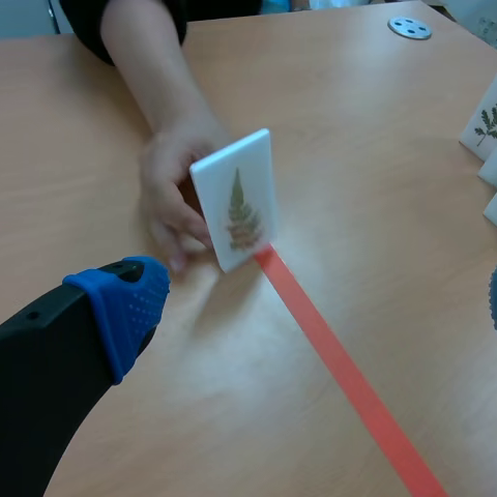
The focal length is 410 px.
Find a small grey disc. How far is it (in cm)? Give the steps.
Pixel: (410, 25)
Endpoints: (387, 22), (431, 33)
Size in the image = √((431 - 387)² + (33 - 22)²) = 45 px
Actual size ≈ 7.4 cm
Distance = focal length · actual size / size in the image = 410 · 7.4 / 45 = 67.4 cm
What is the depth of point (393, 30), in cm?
65.5
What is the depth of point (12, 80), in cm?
43.1
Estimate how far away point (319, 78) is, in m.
0.529
